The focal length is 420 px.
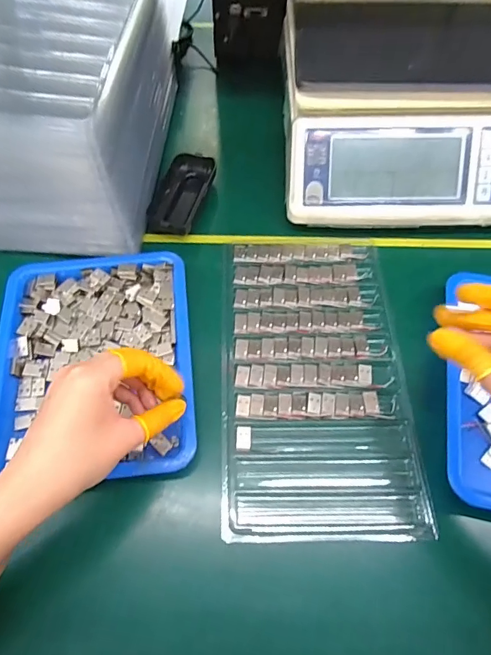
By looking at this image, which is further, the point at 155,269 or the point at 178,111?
the point at 178,111

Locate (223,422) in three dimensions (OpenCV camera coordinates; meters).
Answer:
(-0.020, 0.084, 0.367)

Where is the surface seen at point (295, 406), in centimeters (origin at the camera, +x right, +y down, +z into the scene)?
(4.3, 6.9, 36.8)

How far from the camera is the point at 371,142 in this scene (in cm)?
43.8

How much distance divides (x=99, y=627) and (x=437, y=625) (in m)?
0.257

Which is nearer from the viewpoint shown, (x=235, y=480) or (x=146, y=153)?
(x=235, y=480)

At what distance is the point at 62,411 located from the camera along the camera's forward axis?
25.1cm

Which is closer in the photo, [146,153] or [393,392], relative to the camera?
[393,392]

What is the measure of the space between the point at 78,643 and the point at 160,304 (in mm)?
277

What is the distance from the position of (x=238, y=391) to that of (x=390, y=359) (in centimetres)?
14.4

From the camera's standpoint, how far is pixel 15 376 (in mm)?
373

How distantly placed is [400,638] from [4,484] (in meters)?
0.304

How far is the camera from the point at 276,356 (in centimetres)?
39.2

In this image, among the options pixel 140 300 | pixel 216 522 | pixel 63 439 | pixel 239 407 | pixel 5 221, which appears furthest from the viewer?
pixel 5 221

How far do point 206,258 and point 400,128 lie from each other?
9.32 inches

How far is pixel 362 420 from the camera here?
364 millimetres

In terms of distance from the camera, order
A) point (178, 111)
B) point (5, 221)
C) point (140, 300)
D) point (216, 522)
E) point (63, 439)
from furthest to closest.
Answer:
1. point (178, 111)
2. point (5, 221)
3. point (140, 300)
4. point (216, 522)
5. point (63, 439)

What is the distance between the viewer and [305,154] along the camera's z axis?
1.433 feet

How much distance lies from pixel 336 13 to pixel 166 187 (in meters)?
0.301

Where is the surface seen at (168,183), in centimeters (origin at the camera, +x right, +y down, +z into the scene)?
(-8.9, -16.6, 48.8)

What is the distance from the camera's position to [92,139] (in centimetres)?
33.2

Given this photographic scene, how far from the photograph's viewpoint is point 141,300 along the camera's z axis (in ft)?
1.350

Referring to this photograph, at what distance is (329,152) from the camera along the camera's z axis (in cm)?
43.8
